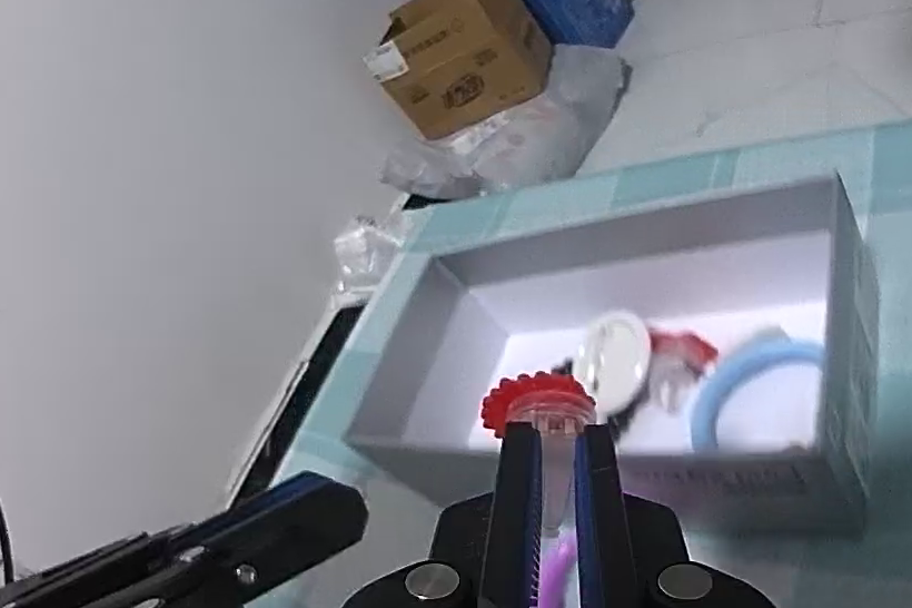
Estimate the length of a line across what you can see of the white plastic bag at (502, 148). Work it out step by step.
Physical span ≈ 43.4 cm
Endpoints: (427, 195), (626, 73)
Span in pixels = √((626 - 427)² + (195 - 73)²) = 233 px
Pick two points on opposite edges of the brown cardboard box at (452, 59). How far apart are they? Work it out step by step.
Physical span ≈ 28.9 cm
Endpoints: (392, 98), (527, 12)
Span in pixels = √((527 - 392)² + (98 - 12)²) = 160 px
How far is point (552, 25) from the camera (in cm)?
129.5
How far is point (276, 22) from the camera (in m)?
1.09
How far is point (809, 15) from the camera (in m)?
1.13
